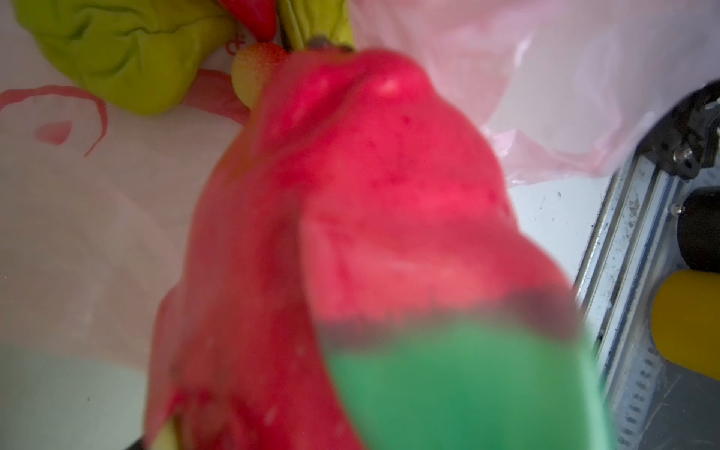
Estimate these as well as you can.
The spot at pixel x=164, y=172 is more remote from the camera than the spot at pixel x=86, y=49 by 0.046 m.
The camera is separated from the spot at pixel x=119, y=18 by 0.113 m.
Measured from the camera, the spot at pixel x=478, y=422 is 0.061 m away.
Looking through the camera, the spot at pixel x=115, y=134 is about 0.155 m away.
